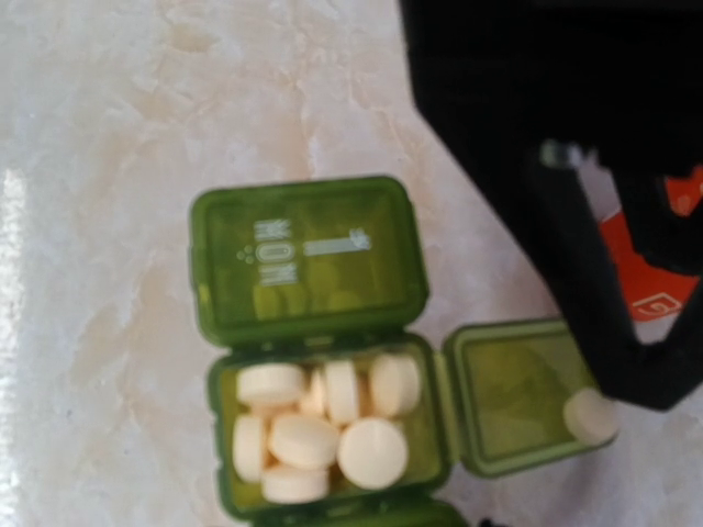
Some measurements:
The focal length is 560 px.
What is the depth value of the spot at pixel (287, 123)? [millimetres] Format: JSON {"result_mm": 226}
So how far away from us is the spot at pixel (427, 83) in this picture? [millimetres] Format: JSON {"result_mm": 67}
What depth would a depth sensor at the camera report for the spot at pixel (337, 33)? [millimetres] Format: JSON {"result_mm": 247}
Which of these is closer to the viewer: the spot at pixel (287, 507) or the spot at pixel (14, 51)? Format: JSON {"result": "spot at pixel (287, 507)"}
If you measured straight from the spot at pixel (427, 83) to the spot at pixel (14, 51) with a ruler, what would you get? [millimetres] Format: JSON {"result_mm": 217}
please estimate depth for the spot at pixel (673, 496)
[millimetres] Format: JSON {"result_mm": 216}
